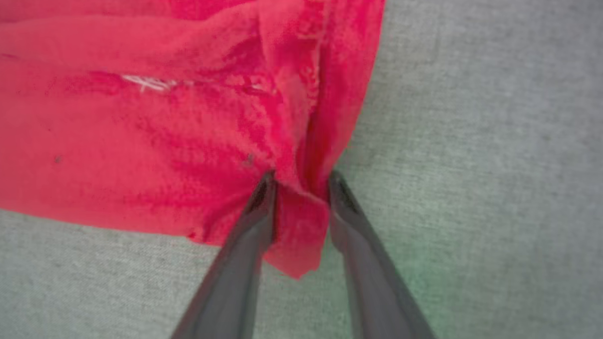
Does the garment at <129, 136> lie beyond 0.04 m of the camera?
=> yep
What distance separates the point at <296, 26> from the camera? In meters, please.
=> 0.08 m
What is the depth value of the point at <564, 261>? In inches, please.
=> 4 in
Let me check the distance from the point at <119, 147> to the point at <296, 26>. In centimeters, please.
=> 8 cm
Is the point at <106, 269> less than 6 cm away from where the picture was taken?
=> nope
